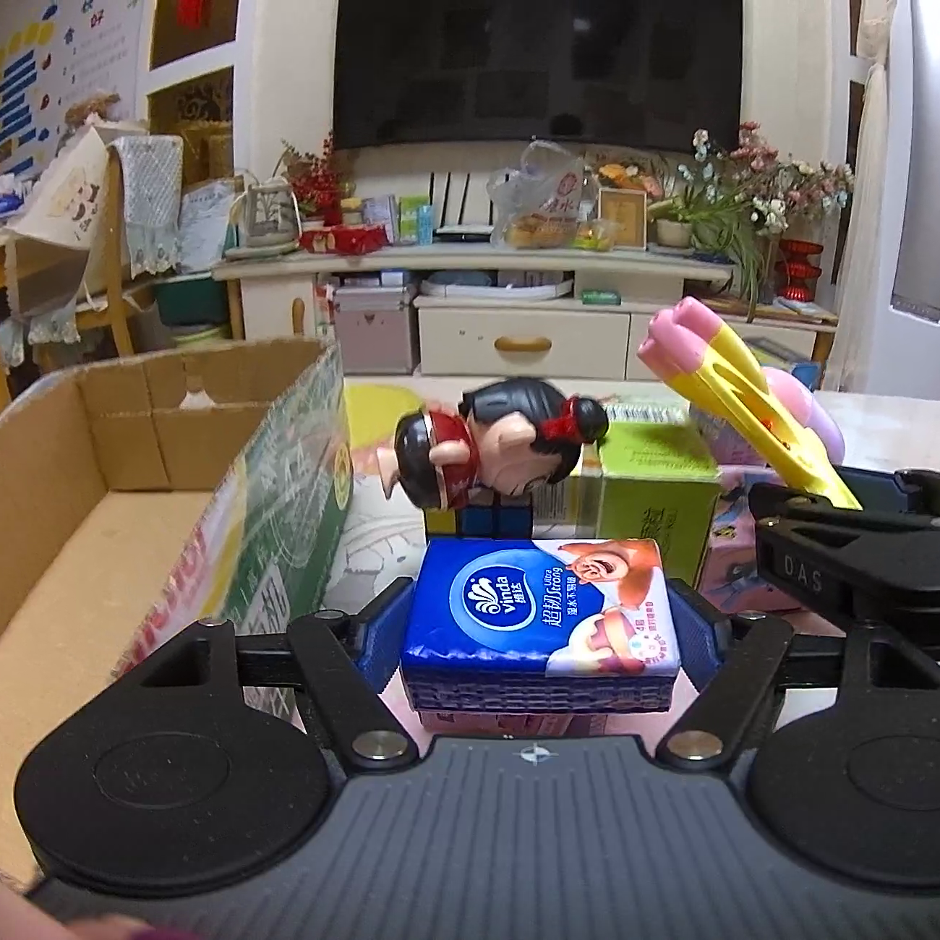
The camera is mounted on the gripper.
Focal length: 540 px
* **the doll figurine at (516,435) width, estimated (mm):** 44
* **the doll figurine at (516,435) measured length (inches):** 3.5
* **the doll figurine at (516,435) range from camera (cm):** 20.0
